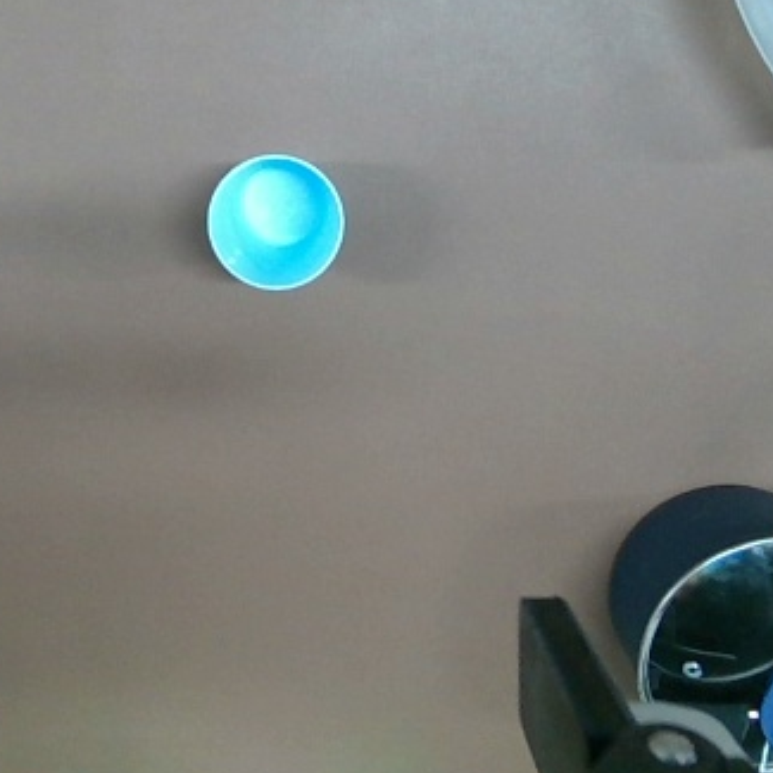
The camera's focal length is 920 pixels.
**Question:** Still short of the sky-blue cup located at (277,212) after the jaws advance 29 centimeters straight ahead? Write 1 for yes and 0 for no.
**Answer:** 1

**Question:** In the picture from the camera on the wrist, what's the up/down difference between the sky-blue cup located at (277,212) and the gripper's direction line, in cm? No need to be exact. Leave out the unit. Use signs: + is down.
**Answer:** -5

